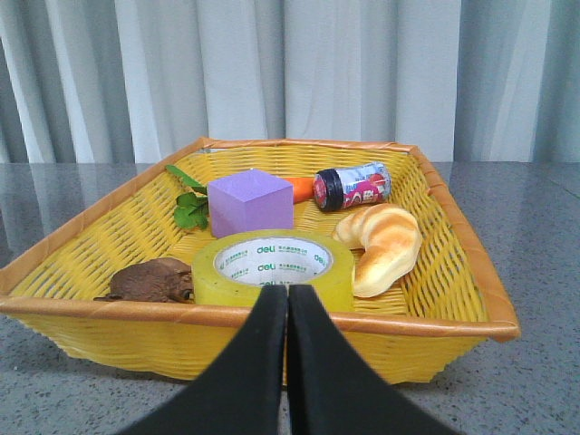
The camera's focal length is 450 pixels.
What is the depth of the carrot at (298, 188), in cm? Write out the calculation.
Actual span ≈ 2.9 cm
Edge pixels: (298, 202), (299, 178)
Span in the image = √((299 − 298)² + (202 − 178)²) = 24 px
Depth = focal length × actual span / span in the image = 450 × 2.9 / 24 = 54.4 cm
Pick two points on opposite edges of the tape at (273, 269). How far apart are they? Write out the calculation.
Actual span ≈ 10.3 cm
Edge pixels: (192, 264), (351, 272)
Span in the image = √((351 − 192)² + (272 − 264)²) = 159 px
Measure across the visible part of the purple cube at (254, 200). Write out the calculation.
Actual span ≈ 8.1 cm
Edge pixels: (209, 206), (292, 196)
Span in the image = √((292 − 209)² + (206 − 196)²) = 84 px
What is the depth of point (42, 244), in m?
0.29
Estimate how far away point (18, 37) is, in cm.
69.5
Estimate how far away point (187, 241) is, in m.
0.44
